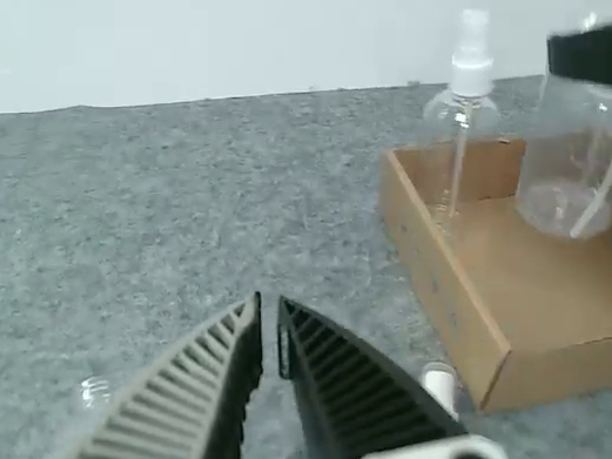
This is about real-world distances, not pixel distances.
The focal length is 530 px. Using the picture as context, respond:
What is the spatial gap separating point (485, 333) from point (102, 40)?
36.3 centimetres

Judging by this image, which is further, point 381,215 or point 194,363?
point 381,215

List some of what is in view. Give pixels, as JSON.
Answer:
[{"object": "box", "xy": [497, 322]}]

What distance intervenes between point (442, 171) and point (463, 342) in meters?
0.118

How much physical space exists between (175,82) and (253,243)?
0.641ft

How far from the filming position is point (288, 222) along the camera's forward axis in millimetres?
352

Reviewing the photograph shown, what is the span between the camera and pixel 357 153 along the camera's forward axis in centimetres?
41.3

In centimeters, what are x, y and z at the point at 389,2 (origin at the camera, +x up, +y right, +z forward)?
(19.2, 7.1, 44.5)

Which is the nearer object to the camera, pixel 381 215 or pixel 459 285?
pixel 459 285

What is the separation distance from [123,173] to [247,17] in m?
0.163

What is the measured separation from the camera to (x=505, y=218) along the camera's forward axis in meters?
0.358

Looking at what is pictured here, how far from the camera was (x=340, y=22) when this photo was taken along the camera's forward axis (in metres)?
0.448

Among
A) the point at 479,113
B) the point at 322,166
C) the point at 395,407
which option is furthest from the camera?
the point at 322,166

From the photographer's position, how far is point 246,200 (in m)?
0.368

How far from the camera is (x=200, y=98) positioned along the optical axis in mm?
467

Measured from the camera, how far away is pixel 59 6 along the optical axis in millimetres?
400

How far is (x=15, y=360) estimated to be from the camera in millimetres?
271

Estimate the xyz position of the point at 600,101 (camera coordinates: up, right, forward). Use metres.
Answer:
(0.047, 0.109, 0.194)
